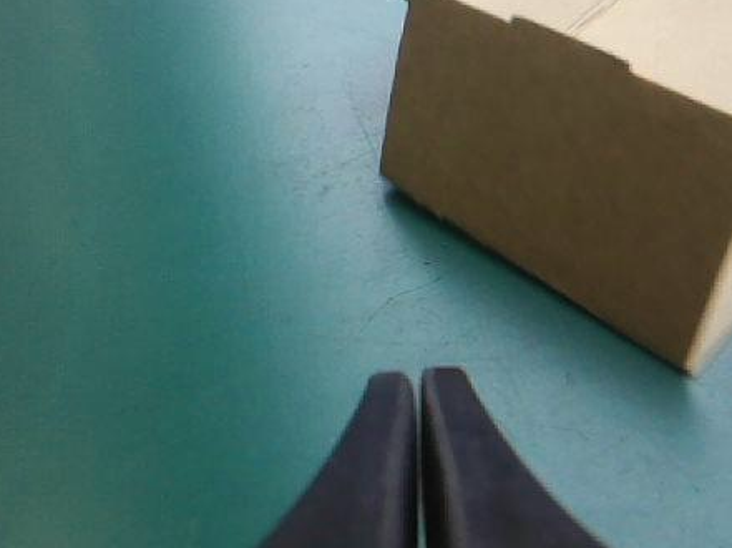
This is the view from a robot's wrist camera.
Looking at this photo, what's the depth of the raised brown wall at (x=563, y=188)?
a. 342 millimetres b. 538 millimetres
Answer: a. 342 millimetres
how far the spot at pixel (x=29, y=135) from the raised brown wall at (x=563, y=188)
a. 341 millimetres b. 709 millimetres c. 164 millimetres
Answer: a. 341 millimetres
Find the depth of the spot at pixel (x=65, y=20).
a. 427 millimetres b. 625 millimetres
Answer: b. 625 millimetres
